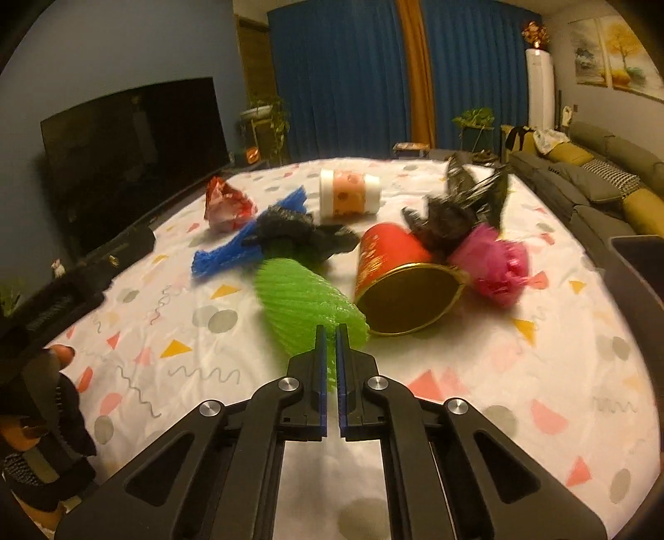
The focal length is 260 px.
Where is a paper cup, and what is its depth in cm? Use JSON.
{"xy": [351, 192], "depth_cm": 31.7}
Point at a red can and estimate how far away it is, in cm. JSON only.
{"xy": [398, 273], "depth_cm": 15.9}
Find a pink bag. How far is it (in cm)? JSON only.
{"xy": [493, 261], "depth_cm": 15.1}
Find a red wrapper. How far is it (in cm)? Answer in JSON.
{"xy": [226, 204], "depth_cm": 34.4}
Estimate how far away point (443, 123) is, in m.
2.513
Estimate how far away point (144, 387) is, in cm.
16.0
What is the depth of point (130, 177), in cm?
107.4
